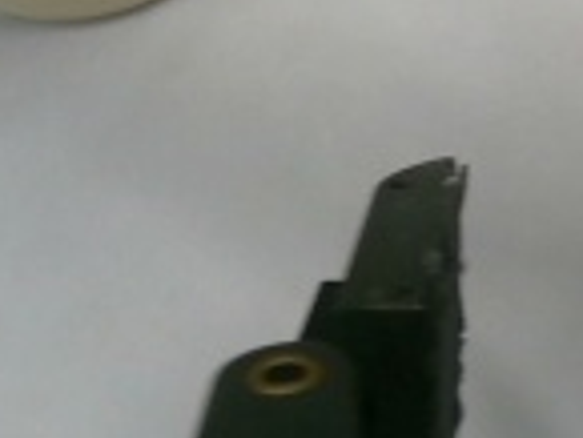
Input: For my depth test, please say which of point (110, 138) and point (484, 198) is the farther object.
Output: Point (110, 138)
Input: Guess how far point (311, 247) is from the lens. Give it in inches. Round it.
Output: About 7 inches
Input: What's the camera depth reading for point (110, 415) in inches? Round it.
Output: About 7 inches
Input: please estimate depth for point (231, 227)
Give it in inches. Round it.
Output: About 7 inches
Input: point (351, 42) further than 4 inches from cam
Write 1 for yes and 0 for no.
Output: 1
